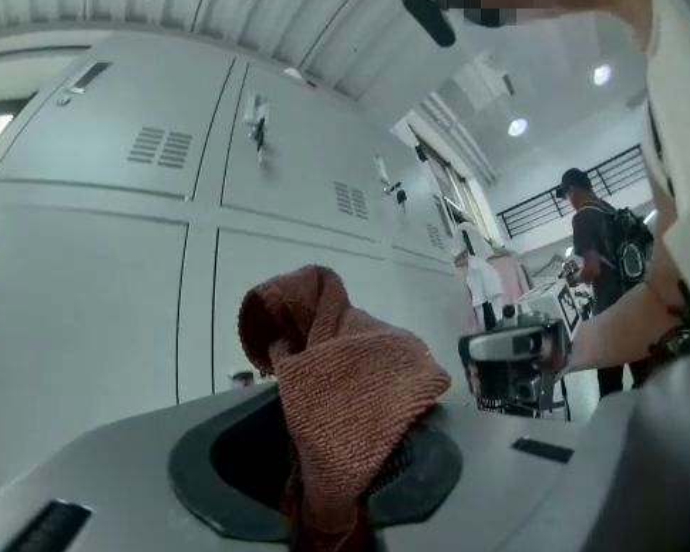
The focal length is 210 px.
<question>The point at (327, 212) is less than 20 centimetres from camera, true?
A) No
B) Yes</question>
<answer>A) No</answer>
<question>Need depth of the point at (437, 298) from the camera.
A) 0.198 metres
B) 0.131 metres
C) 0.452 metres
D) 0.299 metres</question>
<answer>C) 0.452 metres</answer>
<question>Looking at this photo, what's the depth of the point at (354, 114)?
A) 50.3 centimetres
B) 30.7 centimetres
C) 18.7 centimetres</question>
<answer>A) 50.3 centimetres</answer>
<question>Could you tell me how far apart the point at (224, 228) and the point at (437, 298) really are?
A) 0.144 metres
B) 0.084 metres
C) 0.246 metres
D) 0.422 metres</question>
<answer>D) 0.422 metres</answer>
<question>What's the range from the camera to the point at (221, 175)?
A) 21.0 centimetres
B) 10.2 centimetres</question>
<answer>A) 21.0 centimetres</answer>
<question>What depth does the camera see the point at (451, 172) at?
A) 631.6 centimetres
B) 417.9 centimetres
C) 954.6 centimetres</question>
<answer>B) 417.9 centimetres</answer>
